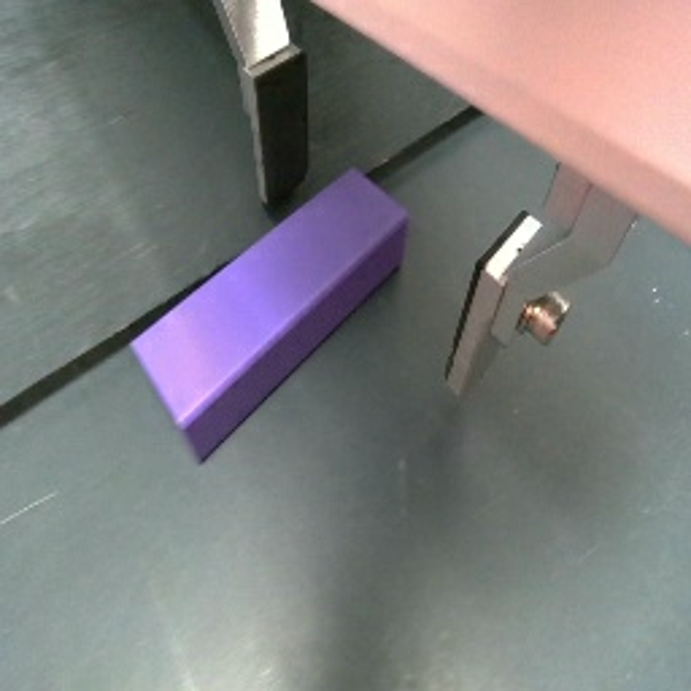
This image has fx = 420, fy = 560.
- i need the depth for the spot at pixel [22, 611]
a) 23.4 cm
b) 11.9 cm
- b)
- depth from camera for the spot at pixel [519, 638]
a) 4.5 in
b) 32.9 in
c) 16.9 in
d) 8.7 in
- a)
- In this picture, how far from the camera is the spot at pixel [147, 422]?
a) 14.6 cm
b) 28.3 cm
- a)
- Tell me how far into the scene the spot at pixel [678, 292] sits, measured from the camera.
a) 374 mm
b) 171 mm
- b)
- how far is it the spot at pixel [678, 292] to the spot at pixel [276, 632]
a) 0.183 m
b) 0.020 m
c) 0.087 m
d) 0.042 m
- a)
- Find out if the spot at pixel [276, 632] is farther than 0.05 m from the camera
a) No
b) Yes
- b)
